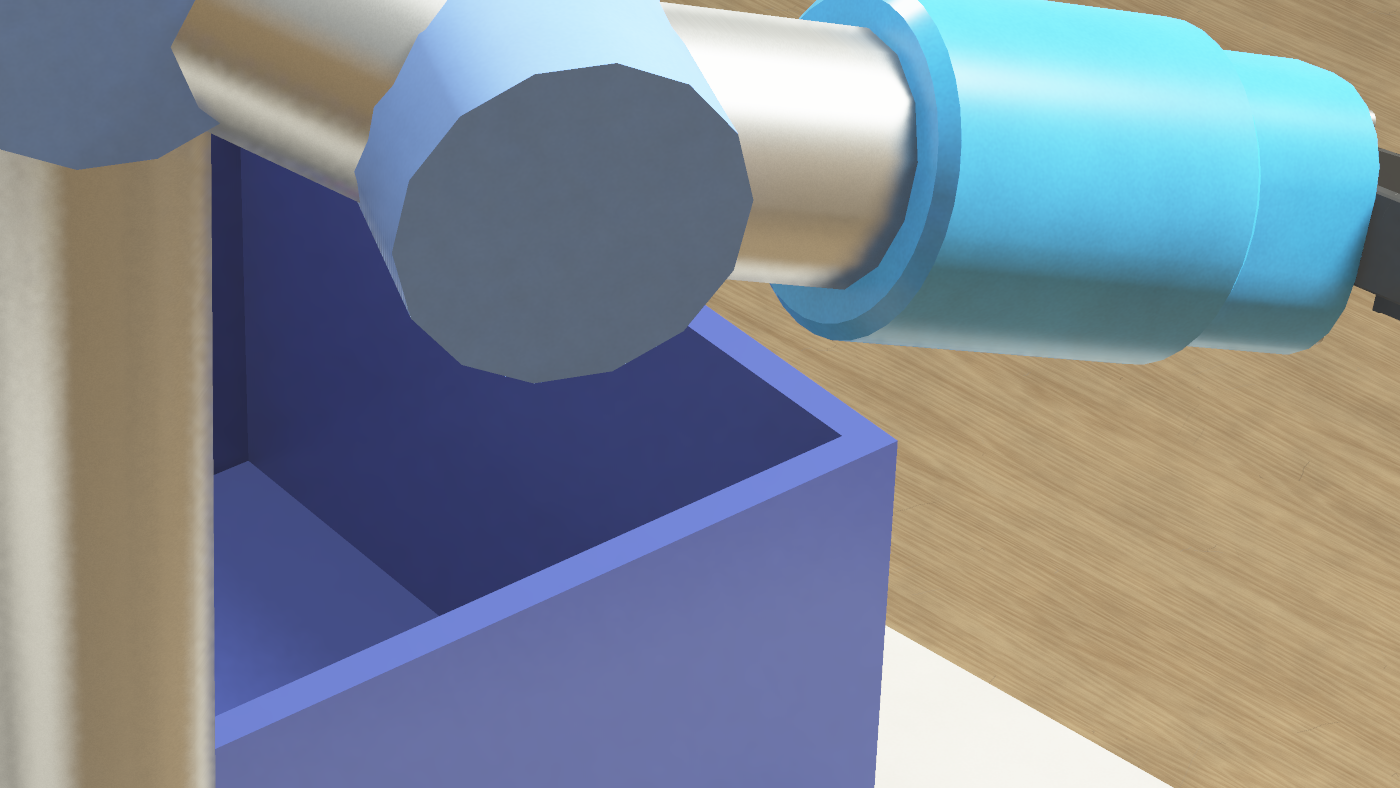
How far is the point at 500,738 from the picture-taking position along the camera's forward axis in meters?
1.226

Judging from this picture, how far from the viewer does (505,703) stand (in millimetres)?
1221

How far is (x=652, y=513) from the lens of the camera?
4.472 feet

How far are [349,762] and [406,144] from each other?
38.5 centimetres

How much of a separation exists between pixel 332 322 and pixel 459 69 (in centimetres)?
64.3

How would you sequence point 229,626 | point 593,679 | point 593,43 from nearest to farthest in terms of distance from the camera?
point 593,43 < point 593,679 < point 229,626

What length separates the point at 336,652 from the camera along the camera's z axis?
146.5cm

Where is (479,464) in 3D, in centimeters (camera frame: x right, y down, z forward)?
(-6.5, 2.1, 143.0)

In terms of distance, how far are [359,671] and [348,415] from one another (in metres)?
0.305

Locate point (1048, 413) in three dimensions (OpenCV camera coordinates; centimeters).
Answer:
(22.7, 1.3, 316.0)

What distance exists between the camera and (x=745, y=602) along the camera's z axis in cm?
126.5

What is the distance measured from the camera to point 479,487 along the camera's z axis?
4.708ft

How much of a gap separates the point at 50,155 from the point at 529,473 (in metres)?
0.564

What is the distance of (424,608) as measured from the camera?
148.4 cm

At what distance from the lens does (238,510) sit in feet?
4.997

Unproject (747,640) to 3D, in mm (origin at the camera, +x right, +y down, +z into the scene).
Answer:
(12, 65, 1273)

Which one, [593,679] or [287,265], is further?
[287,265]

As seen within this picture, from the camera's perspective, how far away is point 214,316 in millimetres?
1506

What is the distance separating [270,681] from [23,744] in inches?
19.96

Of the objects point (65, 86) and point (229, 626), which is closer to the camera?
point (65, 86)

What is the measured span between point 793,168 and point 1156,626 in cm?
212.4

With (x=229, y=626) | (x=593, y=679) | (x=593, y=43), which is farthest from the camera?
(x=229, y=626)
